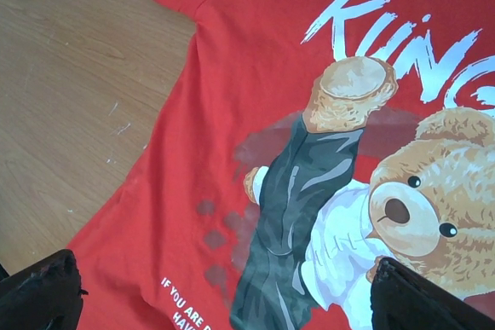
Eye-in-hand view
Question: In the camera image, which side of the red fabric T-shirt at pixel column 163, row 252 is the hand on: right or left?
A) right
B) left
Answer: A

Question: Give the horizontal direction the bear at pixel column 420, row 215 has to move in to be centred in the image.
A) left
B) right
Answer: A

Question: Would 3 inches of travel straight ahead put the fingertips short of the bear at pixel column 420, row 215?
A) Yes
B) No
Answer: A

